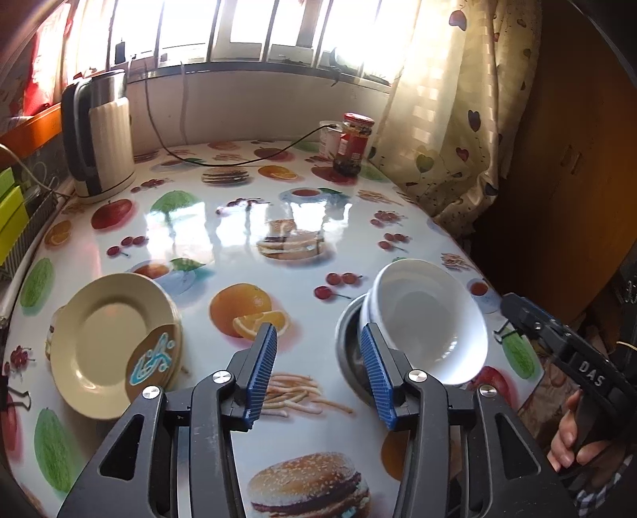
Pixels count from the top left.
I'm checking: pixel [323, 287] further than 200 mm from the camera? yes
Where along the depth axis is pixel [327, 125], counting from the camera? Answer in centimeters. approximately 49.9 cm
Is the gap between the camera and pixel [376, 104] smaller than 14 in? no
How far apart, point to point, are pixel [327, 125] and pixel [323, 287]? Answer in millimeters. approximately 417 mm
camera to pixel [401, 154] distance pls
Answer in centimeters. approximately 58.8 cm
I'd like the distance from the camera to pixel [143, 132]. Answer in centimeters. approximately 43.1 cm
